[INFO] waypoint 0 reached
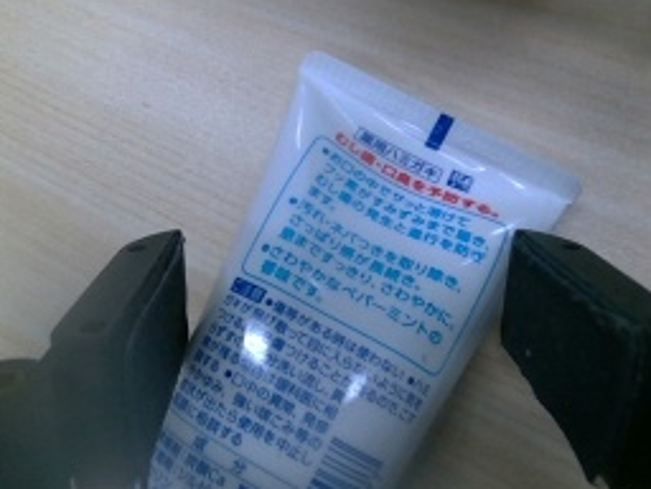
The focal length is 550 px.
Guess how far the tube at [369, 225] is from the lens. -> 107 millimeters
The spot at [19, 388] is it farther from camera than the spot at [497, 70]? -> no
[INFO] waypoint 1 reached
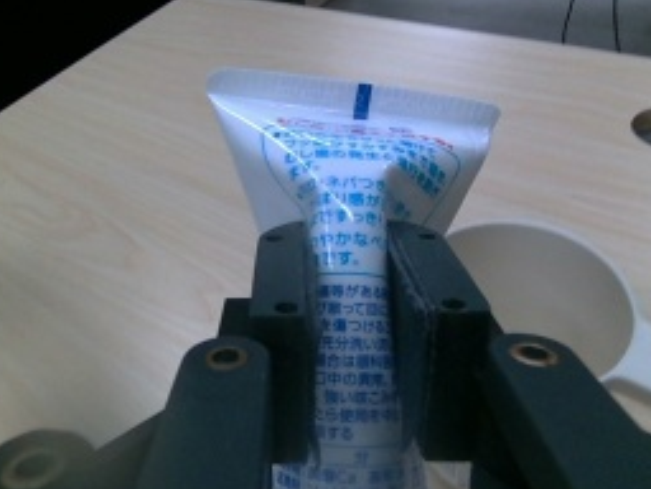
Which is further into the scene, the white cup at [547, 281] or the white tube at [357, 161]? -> the white cup
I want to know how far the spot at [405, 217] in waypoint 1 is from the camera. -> 116 millimeters
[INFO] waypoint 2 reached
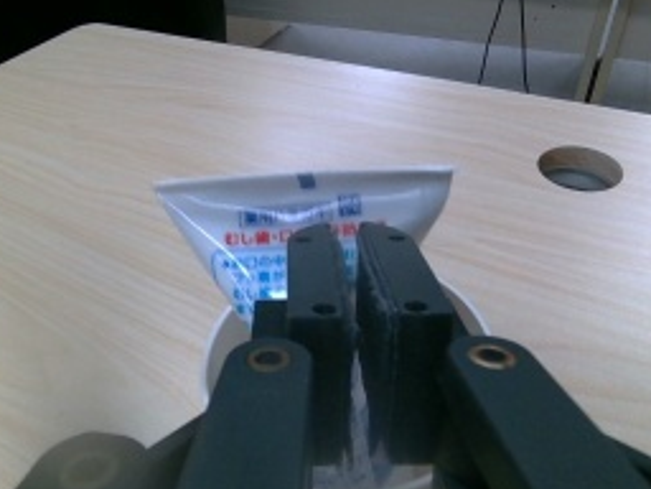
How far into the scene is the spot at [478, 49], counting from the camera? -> 1543 millimeters
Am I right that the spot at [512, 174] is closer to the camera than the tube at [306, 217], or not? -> no
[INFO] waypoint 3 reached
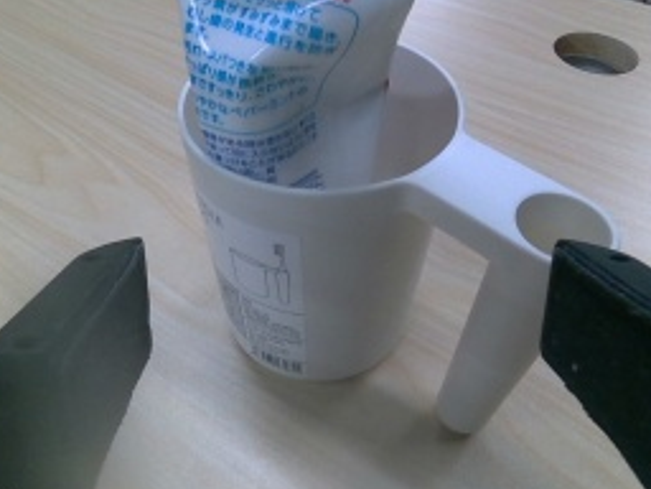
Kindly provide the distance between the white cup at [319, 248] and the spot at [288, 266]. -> 11 millimeters
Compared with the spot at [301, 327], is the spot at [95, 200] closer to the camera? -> no
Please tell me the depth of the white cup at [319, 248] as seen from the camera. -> 139 millimeters
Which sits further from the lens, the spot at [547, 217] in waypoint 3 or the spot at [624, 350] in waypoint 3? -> the spot at [547, 217] in waypoint 3
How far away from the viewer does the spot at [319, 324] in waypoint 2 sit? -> 80 millimeters
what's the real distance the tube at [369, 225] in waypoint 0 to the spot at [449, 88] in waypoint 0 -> 41 millimeters
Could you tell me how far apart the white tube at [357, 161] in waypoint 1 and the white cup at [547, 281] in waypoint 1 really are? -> 138 millimeters
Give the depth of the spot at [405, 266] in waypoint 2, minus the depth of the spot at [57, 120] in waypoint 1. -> -416 millimeters
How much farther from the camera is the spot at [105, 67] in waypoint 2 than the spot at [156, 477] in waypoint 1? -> 473 millimeters
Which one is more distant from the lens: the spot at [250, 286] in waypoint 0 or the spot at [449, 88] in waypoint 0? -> the spot at [449, 88] in waypoint 0
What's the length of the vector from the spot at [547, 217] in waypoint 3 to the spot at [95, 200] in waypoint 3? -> 208 millimeters
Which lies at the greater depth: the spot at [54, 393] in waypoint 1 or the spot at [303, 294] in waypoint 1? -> the spot at [54, 393] in waypoint 1
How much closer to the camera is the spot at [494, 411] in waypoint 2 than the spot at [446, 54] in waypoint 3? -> 286 millimeters
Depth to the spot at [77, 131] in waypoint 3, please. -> 292 millimeters
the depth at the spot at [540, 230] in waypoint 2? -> 322 millimeters
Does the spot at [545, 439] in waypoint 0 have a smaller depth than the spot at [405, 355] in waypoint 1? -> no
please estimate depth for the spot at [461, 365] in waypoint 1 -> 78 millimeters
